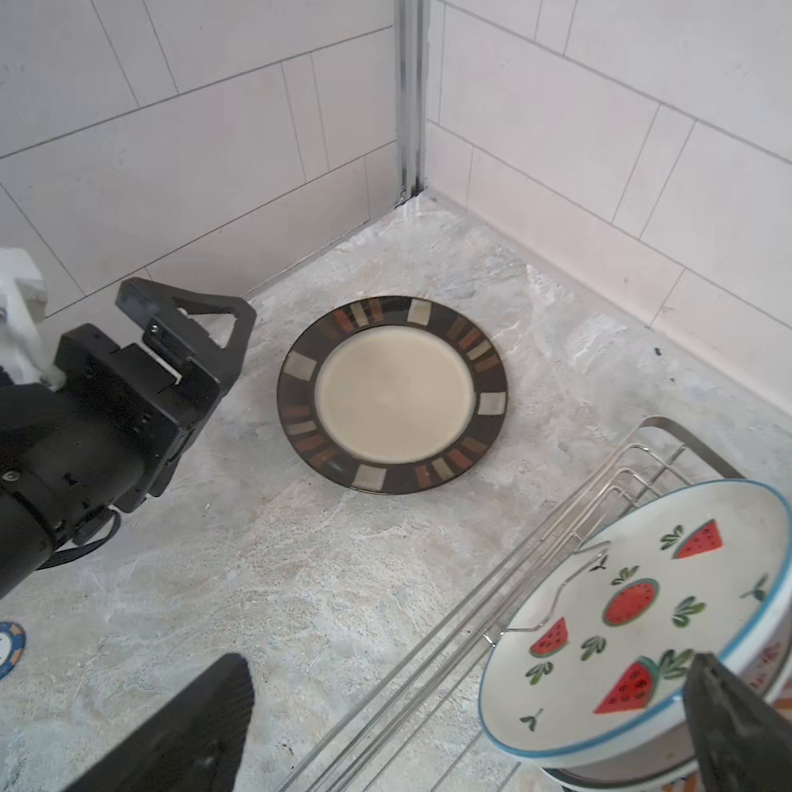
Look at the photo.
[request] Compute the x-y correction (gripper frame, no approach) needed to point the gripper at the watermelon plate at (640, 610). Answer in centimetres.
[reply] right: 9.7 centimetres / down: 10.7 centimetres
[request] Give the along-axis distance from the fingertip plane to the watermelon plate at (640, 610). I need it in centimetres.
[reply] 11.1 centimetres
